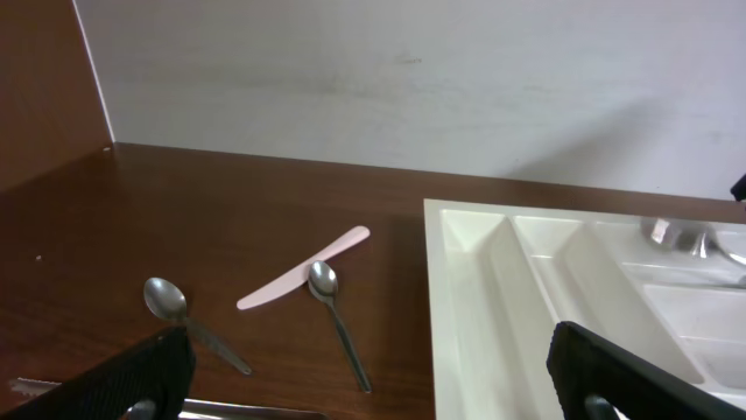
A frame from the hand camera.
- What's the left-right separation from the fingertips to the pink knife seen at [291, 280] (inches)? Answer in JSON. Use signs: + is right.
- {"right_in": -3.2}
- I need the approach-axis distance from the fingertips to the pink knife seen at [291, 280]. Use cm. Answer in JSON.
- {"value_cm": 23.1}
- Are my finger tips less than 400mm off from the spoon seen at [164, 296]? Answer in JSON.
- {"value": true}
